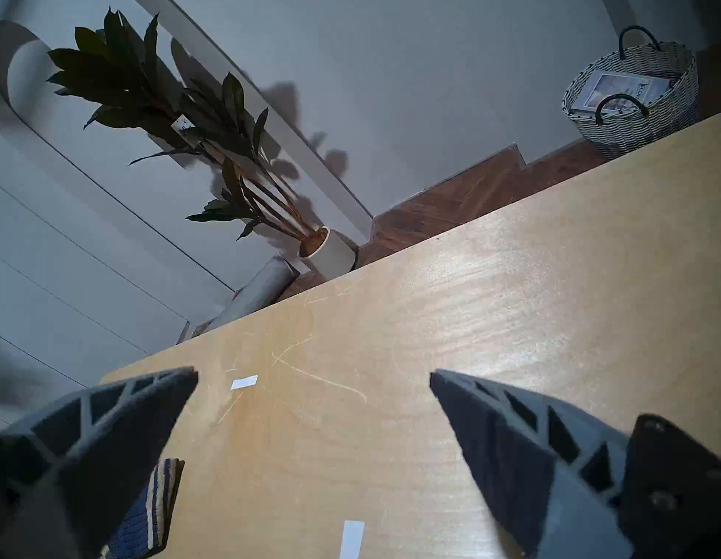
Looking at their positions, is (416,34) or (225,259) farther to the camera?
(225,259)

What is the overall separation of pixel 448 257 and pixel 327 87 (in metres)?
1.498

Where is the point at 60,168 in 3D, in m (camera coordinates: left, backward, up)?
(1.834, -1.838, 0.688)

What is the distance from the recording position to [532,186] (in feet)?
4.542

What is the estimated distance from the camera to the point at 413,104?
1.539 m

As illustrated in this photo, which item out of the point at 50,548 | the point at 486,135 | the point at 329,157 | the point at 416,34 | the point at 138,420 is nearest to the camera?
the point at 50,548

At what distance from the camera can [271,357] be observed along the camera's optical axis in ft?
1.180

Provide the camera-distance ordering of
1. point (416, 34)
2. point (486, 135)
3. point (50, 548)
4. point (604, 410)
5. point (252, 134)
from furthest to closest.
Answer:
point (486, 135), point (252, 134), point (416, 34), point (604, 410), point (50, 548)

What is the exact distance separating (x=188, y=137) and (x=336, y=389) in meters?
1.431

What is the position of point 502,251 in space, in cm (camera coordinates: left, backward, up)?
(-10.0, -25.6, 1.9)

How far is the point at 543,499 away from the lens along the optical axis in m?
0.071

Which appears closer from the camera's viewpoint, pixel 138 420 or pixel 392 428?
pixel 138 420

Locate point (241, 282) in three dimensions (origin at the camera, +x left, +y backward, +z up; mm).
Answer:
(868, -2563, -23)

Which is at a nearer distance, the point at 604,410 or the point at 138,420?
the point at 138,420

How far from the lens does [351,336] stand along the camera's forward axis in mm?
303

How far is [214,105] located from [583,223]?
4.957ft

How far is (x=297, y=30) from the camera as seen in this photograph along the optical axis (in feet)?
4.423

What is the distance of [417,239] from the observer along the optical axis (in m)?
1.641

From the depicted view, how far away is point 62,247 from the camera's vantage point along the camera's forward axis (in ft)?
6.817

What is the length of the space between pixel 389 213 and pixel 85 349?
2105 mm

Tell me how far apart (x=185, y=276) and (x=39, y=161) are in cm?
117.6

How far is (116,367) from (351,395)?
2556 mm

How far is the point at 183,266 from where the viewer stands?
2.380 meters
